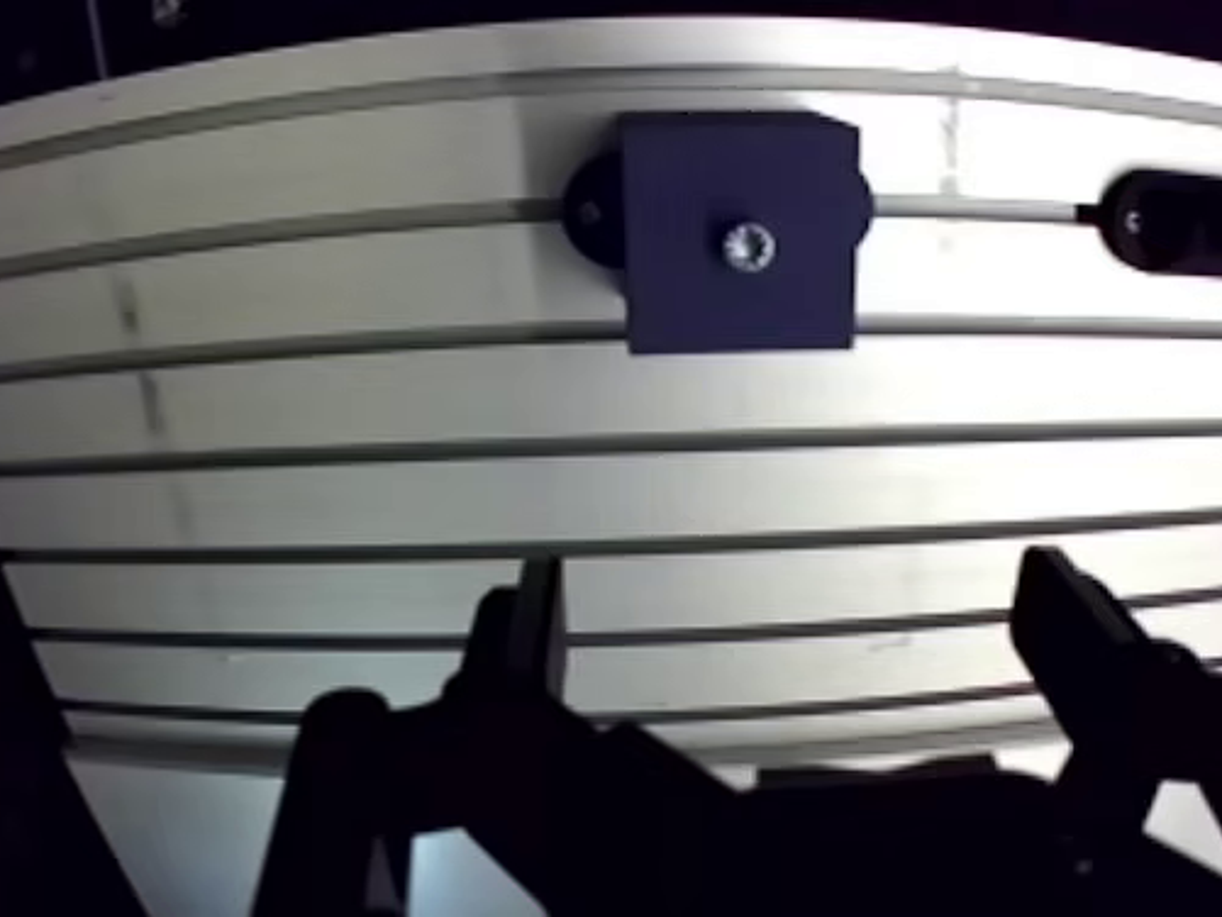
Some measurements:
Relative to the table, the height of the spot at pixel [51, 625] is 0.0 cm.
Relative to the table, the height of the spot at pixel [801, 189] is 7.0 cm.
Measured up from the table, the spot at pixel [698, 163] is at 7.0 cm.
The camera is 35.9 cm above the table.
